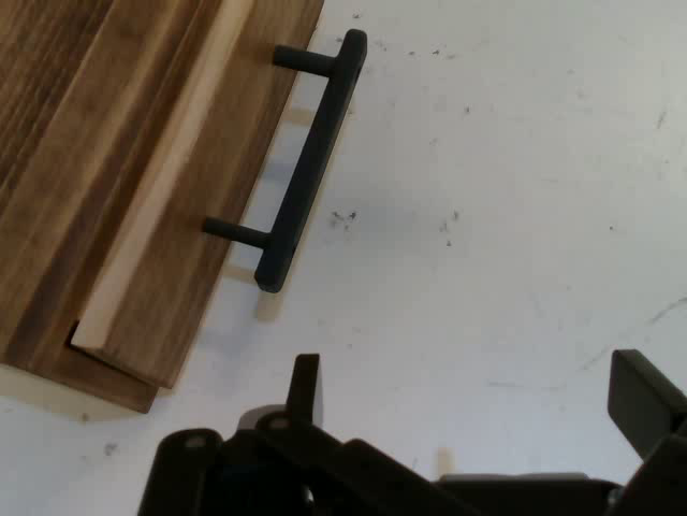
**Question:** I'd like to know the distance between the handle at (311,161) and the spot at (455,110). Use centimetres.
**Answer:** 14.1 centimetres

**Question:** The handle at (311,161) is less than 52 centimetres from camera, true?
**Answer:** yes

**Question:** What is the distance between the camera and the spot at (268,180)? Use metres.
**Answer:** 0.467 metres

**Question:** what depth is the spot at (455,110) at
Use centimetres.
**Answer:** 47.3 centimetres

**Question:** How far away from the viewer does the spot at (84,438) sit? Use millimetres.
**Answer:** 409 millimetres

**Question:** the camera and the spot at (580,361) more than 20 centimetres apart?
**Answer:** yes

